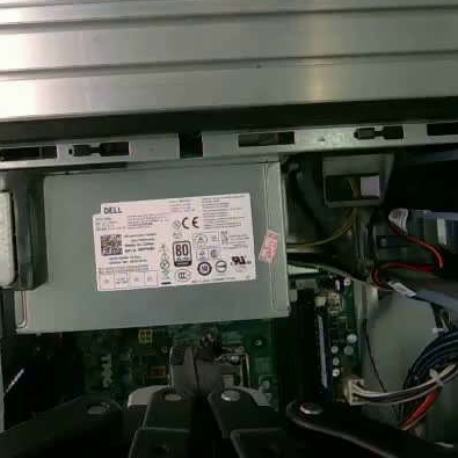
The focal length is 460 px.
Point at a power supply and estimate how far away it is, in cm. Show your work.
Pixel: (154, 249)
Opposite edges: (46, 252), (283, 236)
Size in the image = sqrt((283 - 46)**2 + (252 - 236)**2) = 238 px
Physical size ~ 11.5 cm
Depth = focal length * physical size / size in the image = 460 * 11.5 / 238 = 22.2 cm
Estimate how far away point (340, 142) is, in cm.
21.6
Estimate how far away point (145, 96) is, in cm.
38.2
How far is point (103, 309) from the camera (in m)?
0.221
